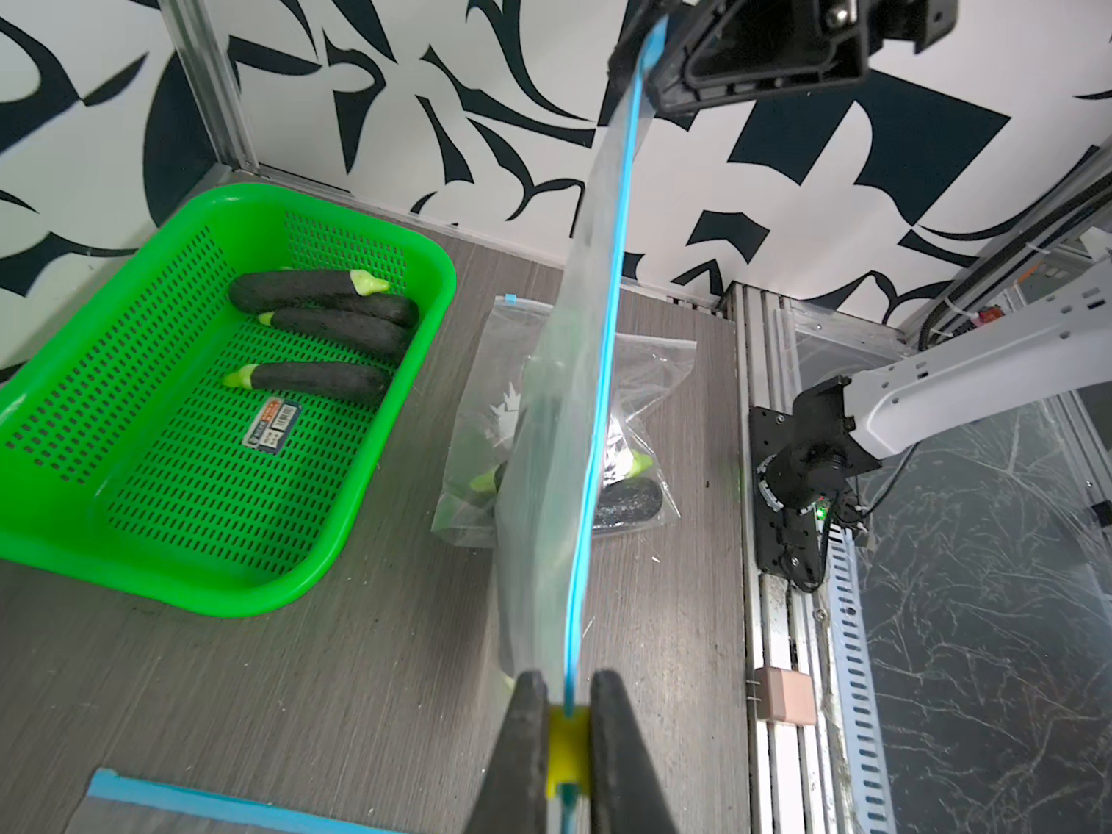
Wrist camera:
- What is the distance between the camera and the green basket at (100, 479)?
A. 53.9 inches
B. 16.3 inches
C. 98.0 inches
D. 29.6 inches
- B.
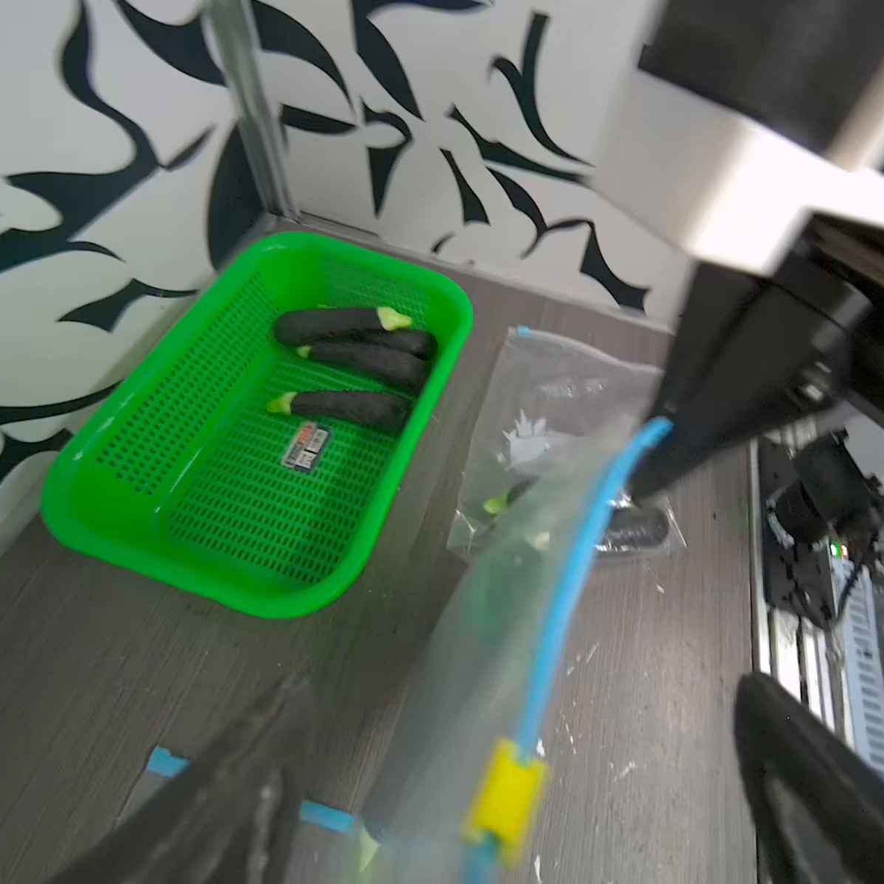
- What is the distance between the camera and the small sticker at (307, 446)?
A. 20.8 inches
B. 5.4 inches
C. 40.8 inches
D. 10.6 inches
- A.
